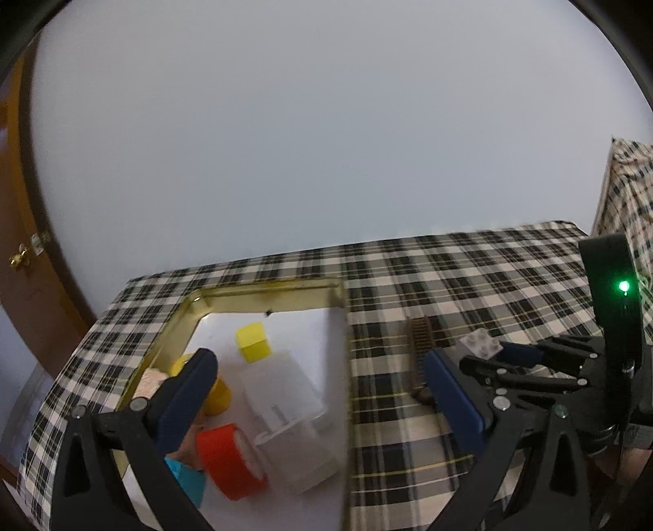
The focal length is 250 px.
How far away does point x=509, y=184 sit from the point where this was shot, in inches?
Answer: Approx. 14.0 in
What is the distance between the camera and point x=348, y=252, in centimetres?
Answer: Approx. 40.9 cm
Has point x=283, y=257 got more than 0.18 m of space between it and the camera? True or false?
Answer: True
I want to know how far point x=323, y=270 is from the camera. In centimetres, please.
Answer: Approx. 37.3 cm
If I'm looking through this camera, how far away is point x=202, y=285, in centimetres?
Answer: Approx. 39.5 cm
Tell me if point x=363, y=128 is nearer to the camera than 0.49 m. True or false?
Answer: True
